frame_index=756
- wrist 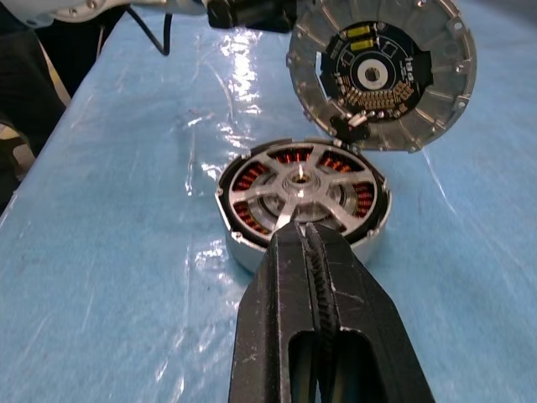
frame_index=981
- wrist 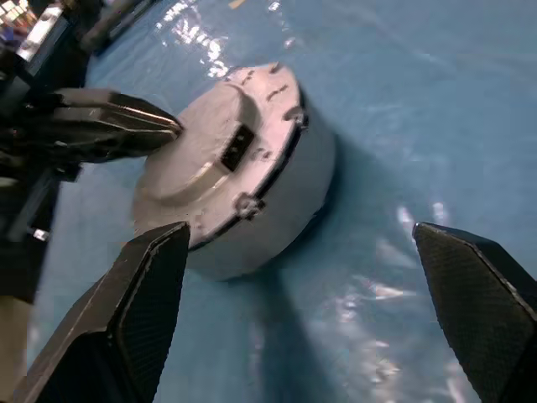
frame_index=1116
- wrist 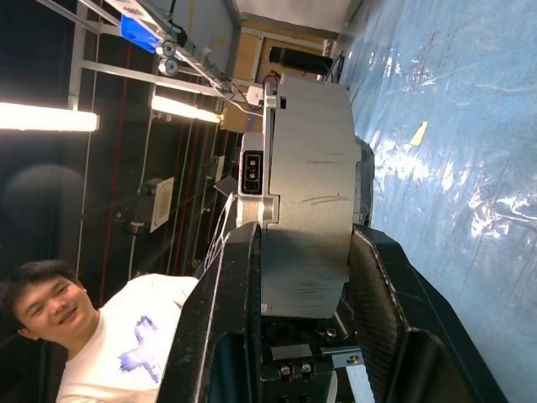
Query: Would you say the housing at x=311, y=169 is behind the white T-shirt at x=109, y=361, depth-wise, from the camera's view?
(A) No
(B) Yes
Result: A
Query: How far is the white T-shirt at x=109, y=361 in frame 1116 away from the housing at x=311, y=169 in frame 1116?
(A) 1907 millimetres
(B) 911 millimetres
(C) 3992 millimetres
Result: B
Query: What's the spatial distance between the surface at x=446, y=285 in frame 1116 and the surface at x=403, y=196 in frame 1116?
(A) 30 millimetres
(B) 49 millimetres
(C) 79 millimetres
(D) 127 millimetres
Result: D
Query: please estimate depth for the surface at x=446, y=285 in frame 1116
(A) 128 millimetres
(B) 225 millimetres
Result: B
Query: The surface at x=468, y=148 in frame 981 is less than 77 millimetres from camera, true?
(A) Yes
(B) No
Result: B
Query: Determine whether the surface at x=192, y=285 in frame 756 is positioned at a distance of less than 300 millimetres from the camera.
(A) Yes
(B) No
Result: A
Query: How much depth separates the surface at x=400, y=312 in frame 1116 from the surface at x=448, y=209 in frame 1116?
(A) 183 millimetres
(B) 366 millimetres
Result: A
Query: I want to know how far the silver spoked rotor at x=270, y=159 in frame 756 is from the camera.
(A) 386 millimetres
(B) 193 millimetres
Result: B
